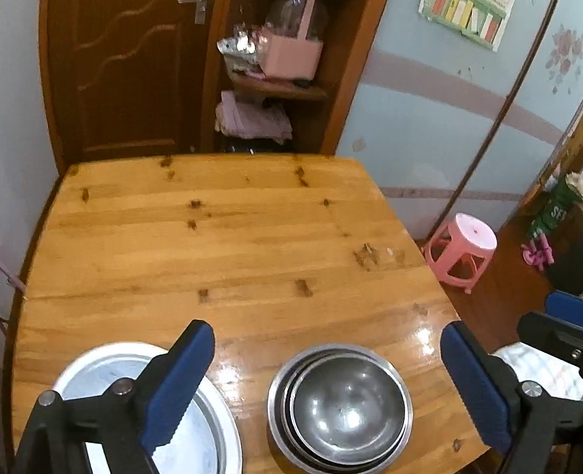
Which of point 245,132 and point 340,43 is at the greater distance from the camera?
point 245,132
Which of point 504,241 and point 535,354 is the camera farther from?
point 504,241
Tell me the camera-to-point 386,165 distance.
111.6 centimeters
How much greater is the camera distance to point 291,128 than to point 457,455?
91.3 centimeters
